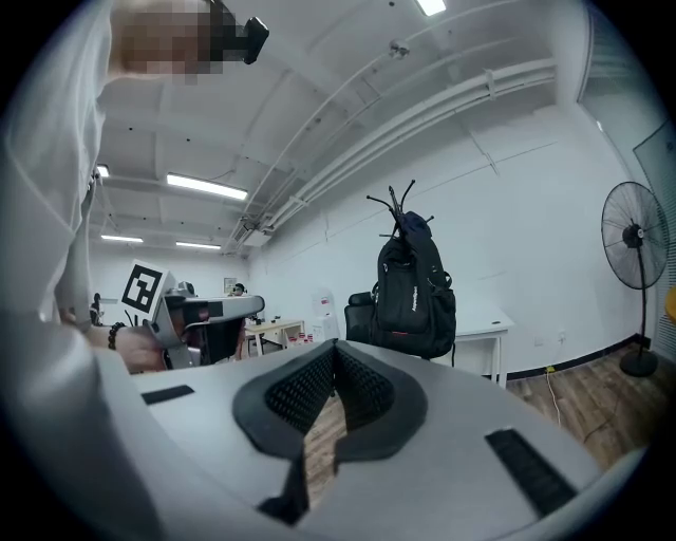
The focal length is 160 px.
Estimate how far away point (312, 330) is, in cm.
237.8
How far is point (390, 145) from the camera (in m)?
1.542
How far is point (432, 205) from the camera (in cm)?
156.9
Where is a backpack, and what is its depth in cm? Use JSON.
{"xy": [414, 314], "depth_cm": 53.3}
